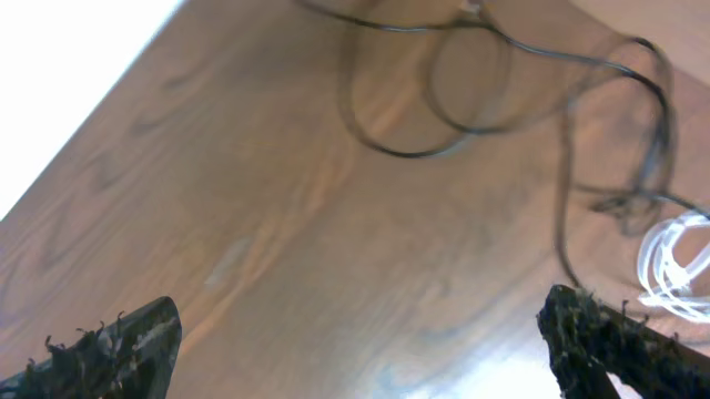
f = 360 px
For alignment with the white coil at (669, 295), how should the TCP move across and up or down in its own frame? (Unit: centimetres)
Shift 32.4 cm to the right and 17.1 cm down.
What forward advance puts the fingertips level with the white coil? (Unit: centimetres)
22.1 cm ahead.
